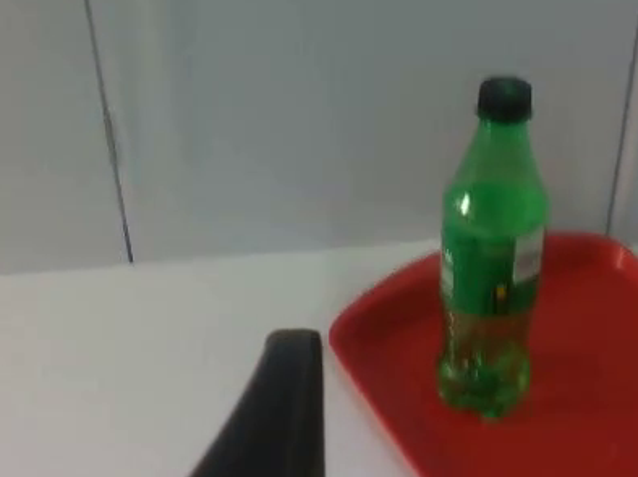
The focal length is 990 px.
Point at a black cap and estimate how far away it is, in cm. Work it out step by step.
Location: (502, 102)
Edge pixels: (478, 99), (530, 99)
Span in the image = 530 - 478 = 52 px
Real span: about 2.7 cm
Depth = focal length * real span / span in the image = 990 * 2.7 / 52 = 51.4 cm
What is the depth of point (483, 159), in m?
0.553
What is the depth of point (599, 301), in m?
0.733
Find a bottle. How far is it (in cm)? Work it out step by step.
Location: (496, 202)
Edge pixels: (442, 243), (542, 250)
Span in the image = sqrt((542 - 442)^2 + (250 - 243)^2) = 100 px
Real span: about 5.7 cm
Depth = focal length * real span / span in the image = 990 * 5.7 / 100 = 56.4 cm
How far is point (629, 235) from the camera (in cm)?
81.9
